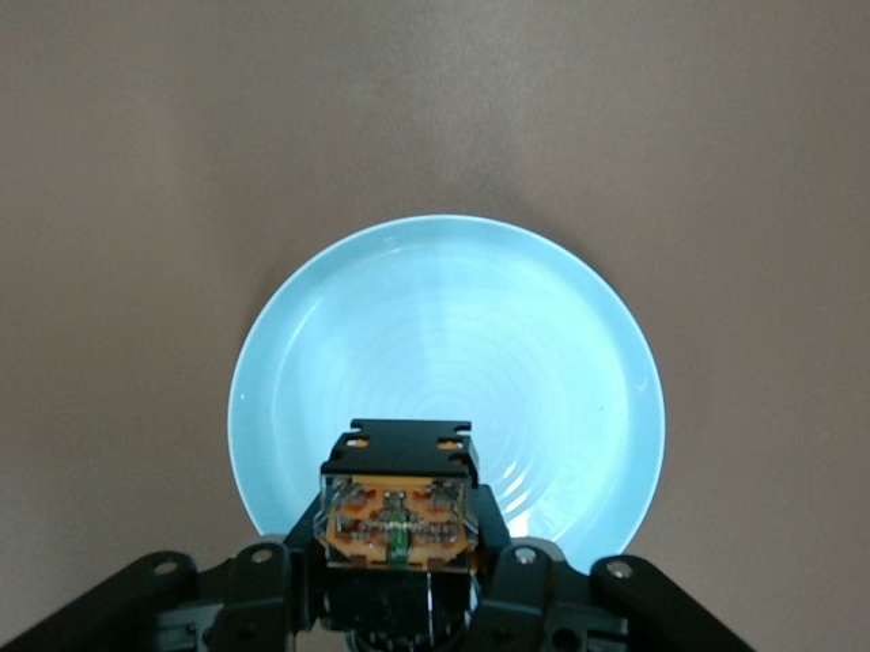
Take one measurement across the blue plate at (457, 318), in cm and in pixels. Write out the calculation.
Real size ≈ 18.0 cm
Edges: (239, 359), (662, 410)
Apparent size = √((662 − 239)² + (410 − 359)²) = 426 px
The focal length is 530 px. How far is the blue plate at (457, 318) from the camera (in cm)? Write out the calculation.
Depth = focal length × real size / apparent size = 530 × 18.0 / 426 = 22.4 cm
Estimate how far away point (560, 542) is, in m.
0.241
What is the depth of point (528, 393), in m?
0.237
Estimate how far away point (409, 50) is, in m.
0.221
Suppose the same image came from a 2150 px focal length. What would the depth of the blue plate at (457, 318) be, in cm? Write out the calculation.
Depth = focal length × real size / apparent size = 2150 × 18.0 / 426 = 90.8 cm
